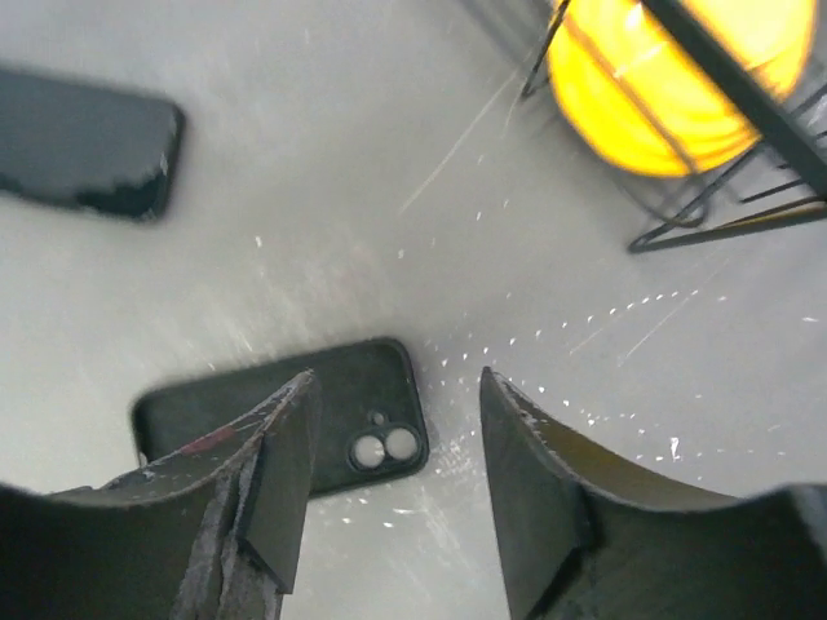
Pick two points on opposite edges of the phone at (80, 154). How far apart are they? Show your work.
Actual span ≈ 6.8 cm
Endpoints: (71, 207), (94, 85)
Span in pixels = √((94 - 71)² + (207 - 85)²) = 124 px
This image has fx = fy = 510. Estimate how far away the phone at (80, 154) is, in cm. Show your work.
Distance = focal length × actual span / span in pixels = 510 × 6.8 / 124 = 28.0 cm
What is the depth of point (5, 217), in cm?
27.5
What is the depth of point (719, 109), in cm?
22.3
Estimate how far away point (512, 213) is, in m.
0.28
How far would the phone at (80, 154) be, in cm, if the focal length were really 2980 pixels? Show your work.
Distance = focal length × actual span / span in pixels = 2980 × 6.8 / 124 = 163.4 cm
